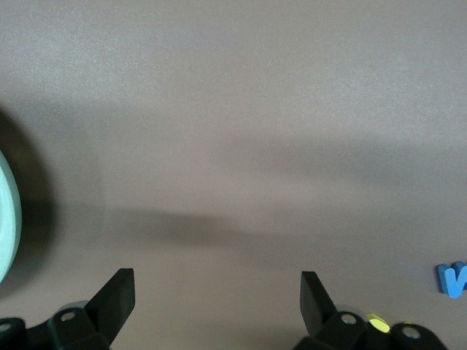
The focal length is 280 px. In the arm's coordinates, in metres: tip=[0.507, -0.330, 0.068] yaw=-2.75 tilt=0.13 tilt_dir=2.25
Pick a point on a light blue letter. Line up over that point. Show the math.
Light blue letter: at (453, 277)
Going straight down, the gripper lands at: (220, 233)
Error right in the picture ≈ 0.204 m
Error up in the picture ≈ -0.045 m
Picture right, in the arm's axes = (cos(yaw), sin(yaw)) = (cos(-2.75), sin(-2.75)) = (-0.924, -0.382)
Picture up, in the arm's axes = (-sin(yaw), cos(yaw)) = (0.382, -0.924)
Move = error right * picture right + error up * picture up = 0.204 * (-0.924, -0.382) + (-0.045) * (0.382, -0.924) = (-0.206, -0.036) m
New position = tip + move = (0.507, -0.330) + (-0.206, -0.036) = (0.301, -0.366) m
Length of the move = sqrt((-0.206)^2 + (-0.036)^2) = 0.209 m
Already lined up (within 0.02 m)? 0.209 >= 0.02, so no
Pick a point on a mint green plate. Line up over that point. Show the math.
Mint green plate: at (10, 204)
Going straight down, the gripper lands at: (220, 233)
Error right in the picture ≈ -0.143 m
Error up in the picture ≈ 0.041 m
Picture right, in the arm's axes = (cos(yaw), sin(yaw)) = (cos(-2.75), sin(-2.75)) = (-0.924, -0.382)
Picture up, in the arm's axes = (-sin(yaw), cos(yaw)) = (0.382, -0.924)
Move = error right * picture right + error up * picture up = -0.143 * (-0.924, -0.382) + 0.041 * (0.382, -0.924) = (0.148, 0.017) m
New position = tip + move = (0.507, -0.330) + (0.148, 0.017) = (0.655, -0.313) m
Length of the move = sqrt(0.148^2 + 0.017^2) = 0.149 m
Already lined up (within 0.02 m)? 0.149 >= 0.02, so no
